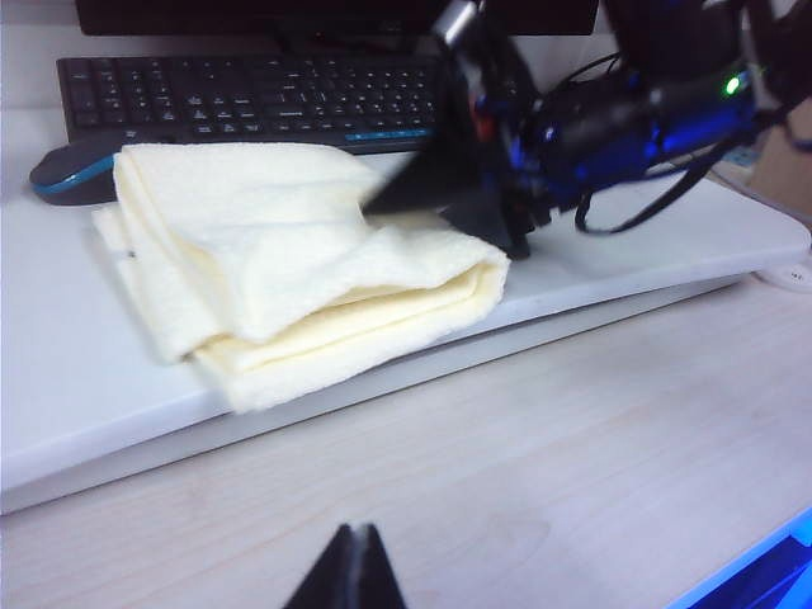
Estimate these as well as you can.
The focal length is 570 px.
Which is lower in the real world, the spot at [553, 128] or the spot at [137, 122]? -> The spot at [137, 122].
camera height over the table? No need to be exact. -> Approx. 179 millimetres.
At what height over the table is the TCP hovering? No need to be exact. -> Approx. 94 millimetres.
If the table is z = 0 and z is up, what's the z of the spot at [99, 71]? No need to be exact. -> Approx. 44 millimetres.
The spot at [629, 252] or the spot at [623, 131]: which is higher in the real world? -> The spot at [623, 131].
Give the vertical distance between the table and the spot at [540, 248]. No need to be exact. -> Approx. 0 millimetres.
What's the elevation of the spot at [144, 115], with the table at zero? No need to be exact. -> Approx. 27 millimetres.
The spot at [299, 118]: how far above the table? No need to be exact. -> Approx. 23 millimetres.
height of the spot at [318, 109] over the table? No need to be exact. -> Approx. 28 millimetres.
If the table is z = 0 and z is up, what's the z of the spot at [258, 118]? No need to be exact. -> Approx. 24 millimetres.
